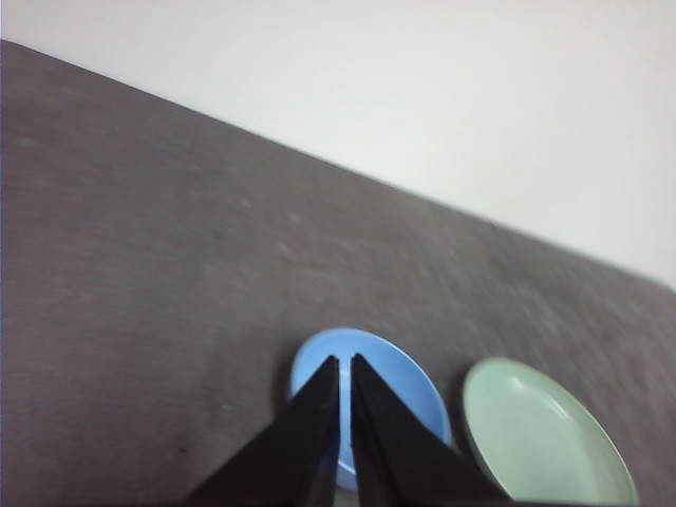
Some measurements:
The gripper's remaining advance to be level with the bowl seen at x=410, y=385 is 24.9 centimetres.
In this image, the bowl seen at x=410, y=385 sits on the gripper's right.
